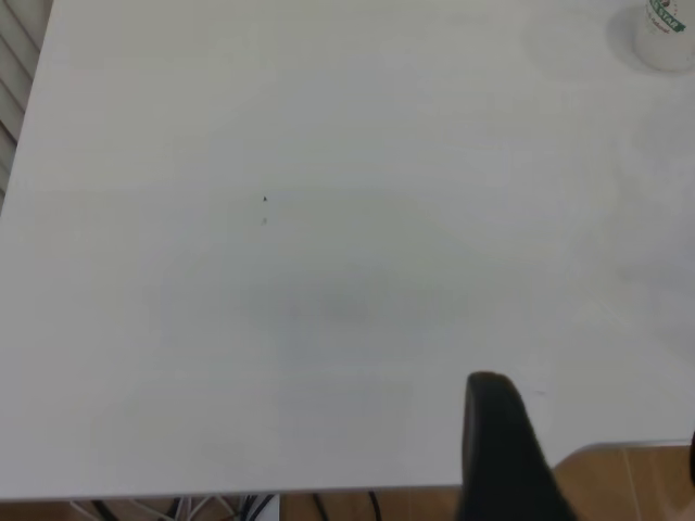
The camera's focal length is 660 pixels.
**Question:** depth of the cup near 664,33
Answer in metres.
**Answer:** 0.578m

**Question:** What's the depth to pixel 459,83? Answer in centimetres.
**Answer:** 61.2cm

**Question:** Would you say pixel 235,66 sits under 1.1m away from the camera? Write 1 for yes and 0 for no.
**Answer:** 1

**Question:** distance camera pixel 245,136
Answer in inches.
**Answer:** 23.3in

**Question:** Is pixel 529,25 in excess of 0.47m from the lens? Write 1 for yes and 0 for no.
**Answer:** 1

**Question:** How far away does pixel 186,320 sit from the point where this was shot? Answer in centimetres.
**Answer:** 51.5cm

